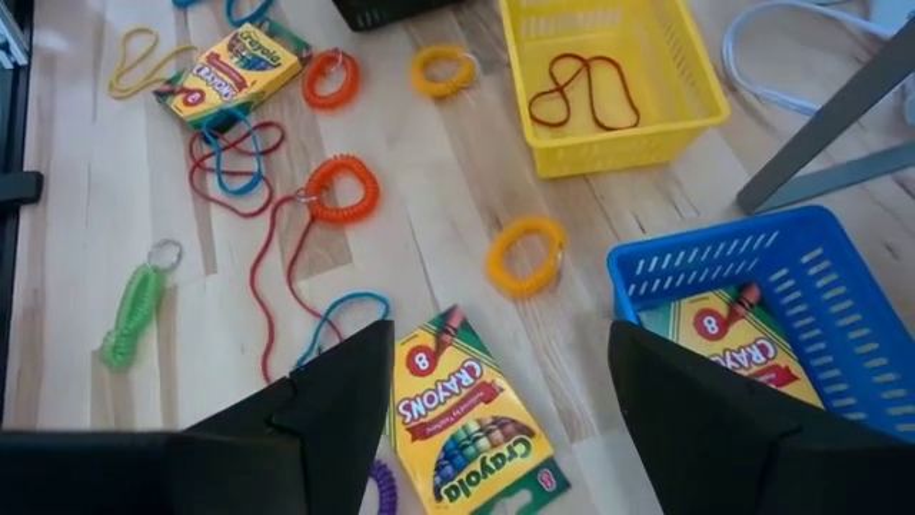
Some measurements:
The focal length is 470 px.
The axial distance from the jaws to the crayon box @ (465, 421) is 4.2 inches.
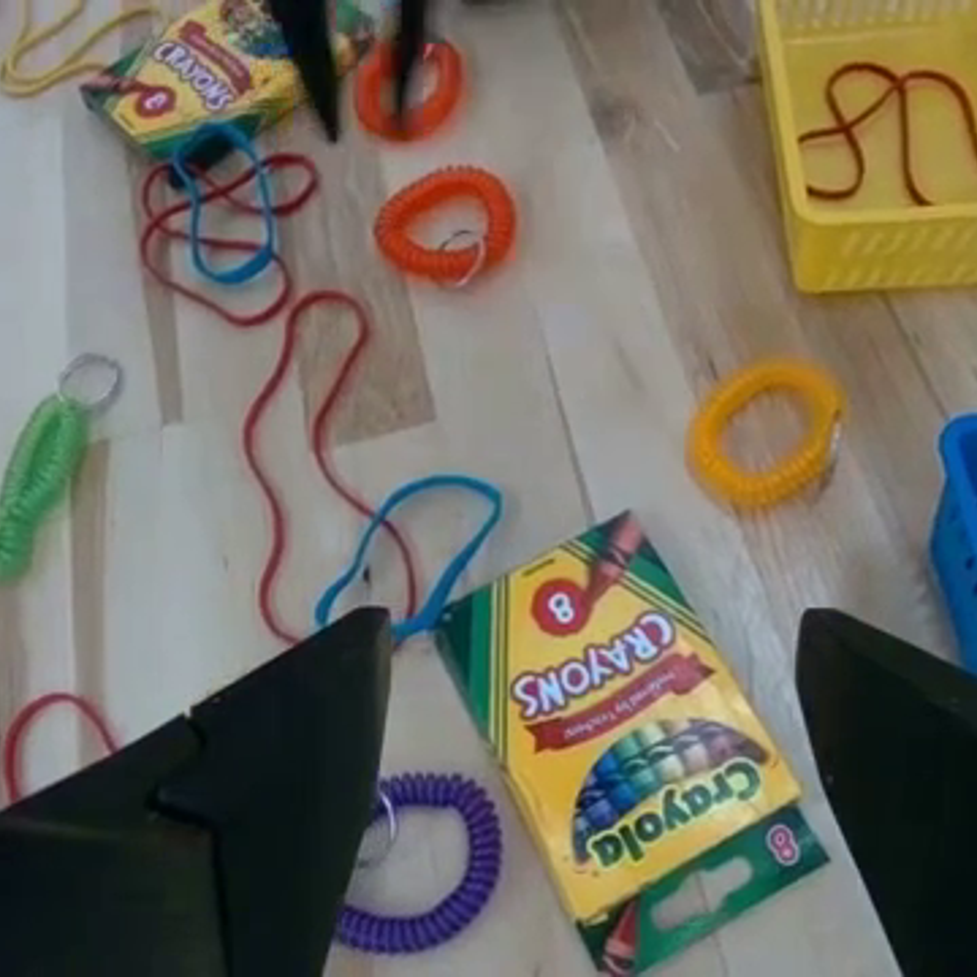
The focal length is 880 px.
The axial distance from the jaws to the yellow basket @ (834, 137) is 10.6 inches.
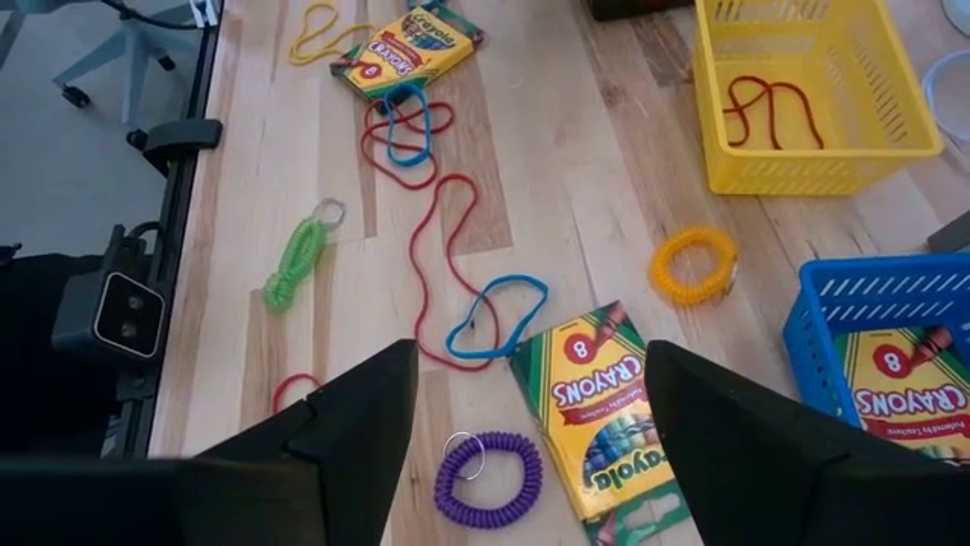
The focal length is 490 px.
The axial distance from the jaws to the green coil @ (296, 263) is 8.4 inches.
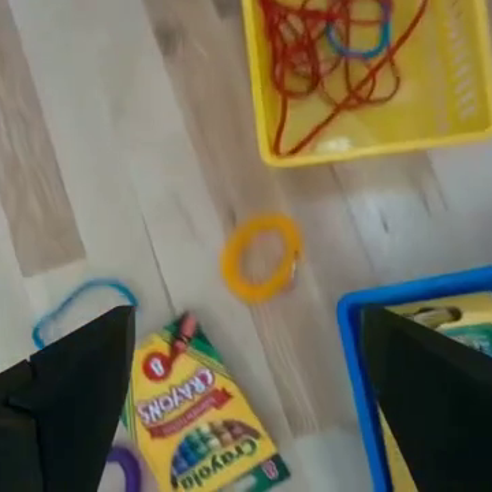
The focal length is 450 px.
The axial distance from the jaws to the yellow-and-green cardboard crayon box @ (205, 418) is 4.5 inches.
